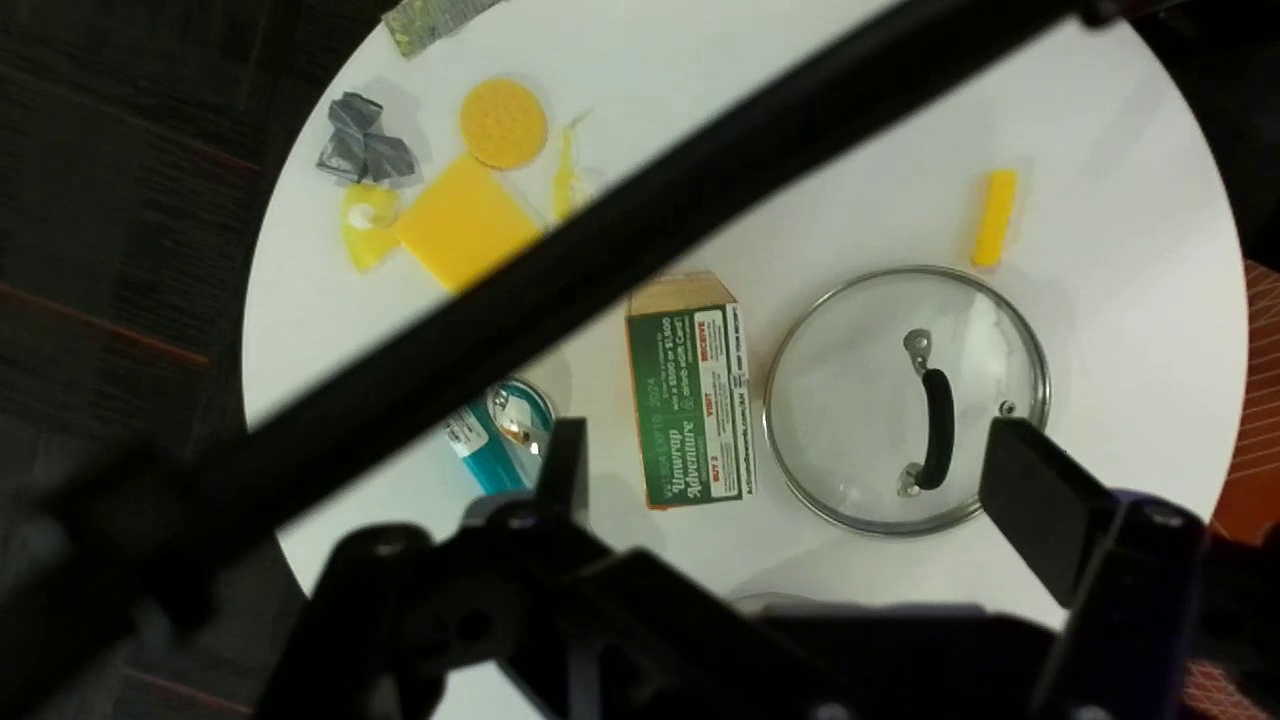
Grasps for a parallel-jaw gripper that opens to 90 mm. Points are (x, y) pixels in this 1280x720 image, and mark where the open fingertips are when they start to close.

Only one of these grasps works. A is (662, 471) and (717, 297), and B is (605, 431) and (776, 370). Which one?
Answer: B

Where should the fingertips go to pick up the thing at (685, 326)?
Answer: [[614, 399], [765, 383]]

